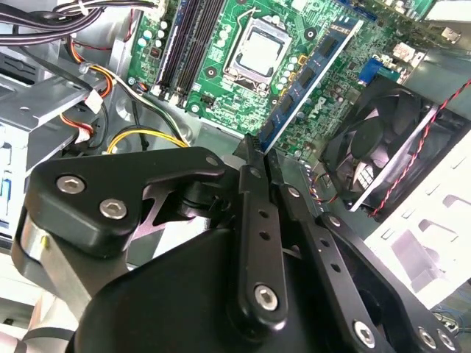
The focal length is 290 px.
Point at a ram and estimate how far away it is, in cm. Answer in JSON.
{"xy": [313, 73], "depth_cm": 15.1}
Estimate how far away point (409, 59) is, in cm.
26.9
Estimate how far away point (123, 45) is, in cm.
29.5
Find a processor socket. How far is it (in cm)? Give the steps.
Position in the image: (258, 48)
Opposite edges: (243, 86), (272, 20)
Span in the image = √((272 - 243)² + (86 - 20)²) = 72 px
True span ≈ 6.8 cm
Distance = focal length · true span / span in the image = 290 · 6.8 / 72 = 27.4 cm
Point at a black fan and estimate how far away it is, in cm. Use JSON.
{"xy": [375, 140], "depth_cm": 22.1}
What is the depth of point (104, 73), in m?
0.28
